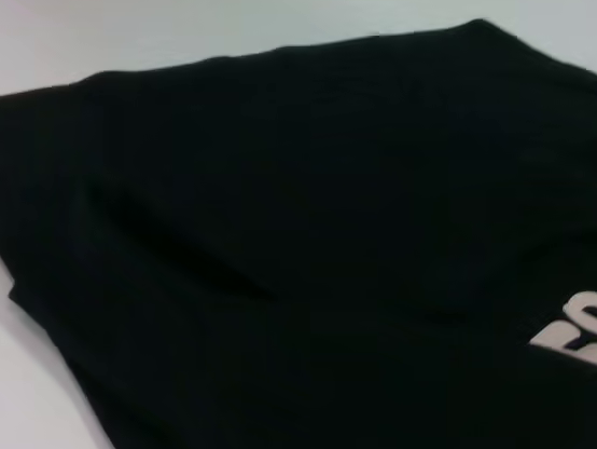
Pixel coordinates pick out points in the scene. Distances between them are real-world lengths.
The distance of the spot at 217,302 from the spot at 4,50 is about 31.2 cm.
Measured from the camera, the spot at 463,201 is 39.6 cm away.
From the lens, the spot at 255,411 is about 25.0 cm away.
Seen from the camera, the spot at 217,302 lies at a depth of 29.6 cm.
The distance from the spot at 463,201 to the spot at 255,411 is 20.5 cm.
